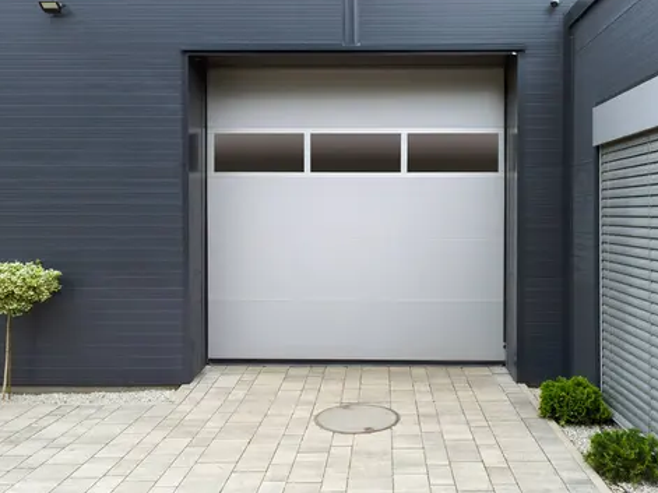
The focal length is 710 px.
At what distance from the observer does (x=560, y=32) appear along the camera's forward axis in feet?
23.1

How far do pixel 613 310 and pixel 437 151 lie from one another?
9.47ft

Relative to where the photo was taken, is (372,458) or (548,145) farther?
(548,145)

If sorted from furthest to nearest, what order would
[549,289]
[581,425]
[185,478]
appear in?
[549,289] > [581,425] > [185,478]

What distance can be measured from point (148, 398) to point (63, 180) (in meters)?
2.31

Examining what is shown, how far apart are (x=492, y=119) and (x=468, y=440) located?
387 centimetres

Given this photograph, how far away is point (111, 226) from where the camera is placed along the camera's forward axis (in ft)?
23.5

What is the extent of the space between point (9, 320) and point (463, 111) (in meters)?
5.11

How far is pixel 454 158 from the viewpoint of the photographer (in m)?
7.87

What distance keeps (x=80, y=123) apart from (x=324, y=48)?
2.54 meters

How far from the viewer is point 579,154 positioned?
6.58 meters

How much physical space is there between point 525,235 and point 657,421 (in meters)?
2.68

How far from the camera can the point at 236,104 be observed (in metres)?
8.00

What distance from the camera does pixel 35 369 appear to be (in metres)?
7.18

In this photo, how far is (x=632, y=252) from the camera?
17.5 feet

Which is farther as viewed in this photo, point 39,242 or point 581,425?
point 39,242

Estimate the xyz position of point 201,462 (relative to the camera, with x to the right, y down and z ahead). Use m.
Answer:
(-0.89, 1.52, 5.00)

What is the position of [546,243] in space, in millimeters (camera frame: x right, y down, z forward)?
(2190, -28, 7070)

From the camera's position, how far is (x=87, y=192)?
7.14m

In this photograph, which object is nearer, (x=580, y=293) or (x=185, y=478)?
(x=185, y=478)

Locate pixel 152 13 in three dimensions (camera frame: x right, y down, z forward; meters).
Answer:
(-1.74, -2.31, 7.14)

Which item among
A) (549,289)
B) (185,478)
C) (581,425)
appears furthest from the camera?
(549,289)

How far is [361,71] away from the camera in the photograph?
7.91m
